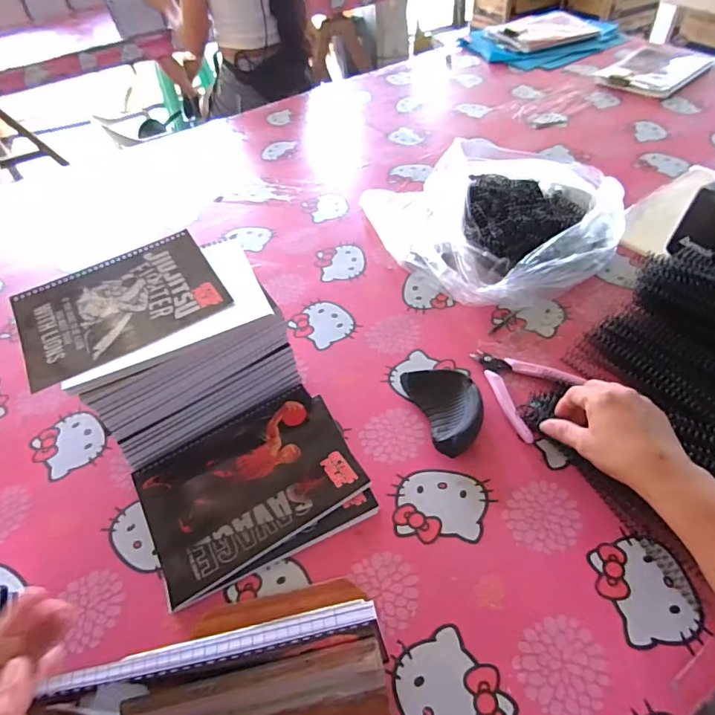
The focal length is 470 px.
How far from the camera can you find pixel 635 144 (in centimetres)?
82.6

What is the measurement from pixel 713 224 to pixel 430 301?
1.120ft

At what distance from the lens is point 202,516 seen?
44.0cm

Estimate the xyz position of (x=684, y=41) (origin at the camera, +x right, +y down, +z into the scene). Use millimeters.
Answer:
(1430, -1381, 2032)

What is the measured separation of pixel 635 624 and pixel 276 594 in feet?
0.948

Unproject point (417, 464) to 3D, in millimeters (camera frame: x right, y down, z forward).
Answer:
(60, 107, 464)

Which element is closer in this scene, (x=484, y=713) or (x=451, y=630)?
(x=484, y=713)

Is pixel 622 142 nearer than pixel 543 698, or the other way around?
pixel 543 698

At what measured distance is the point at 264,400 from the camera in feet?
1.710

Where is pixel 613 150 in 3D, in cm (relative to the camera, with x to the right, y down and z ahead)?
(45.1, -36.5, 82.0)

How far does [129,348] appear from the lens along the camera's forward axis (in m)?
0.445

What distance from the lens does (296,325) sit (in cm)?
60.5

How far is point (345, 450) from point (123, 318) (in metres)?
0.261

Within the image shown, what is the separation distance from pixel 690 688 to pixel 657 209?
61.0 cm

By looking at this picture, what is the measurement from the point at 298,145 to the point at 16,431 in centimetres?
70.9

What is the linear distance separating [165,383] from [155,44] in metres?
1.690

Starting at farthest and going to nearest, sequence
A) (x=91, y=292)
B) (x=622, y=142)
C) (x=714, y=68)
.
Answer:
(x=714, y=68)
(x=622, y=142)
(x=91, y=292)

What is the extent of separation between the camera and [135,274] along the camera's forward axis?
51.0 cm

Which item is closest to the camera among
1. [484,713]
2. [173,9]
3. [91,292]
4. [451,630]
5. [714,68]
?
[484,713]

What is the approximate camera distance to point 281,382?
52.6 cm

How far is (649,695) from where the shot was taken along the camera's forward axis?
0.335m

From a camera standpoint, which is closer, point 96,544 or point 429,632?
point 429,632

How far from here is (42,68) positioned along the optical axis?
1.545 metres
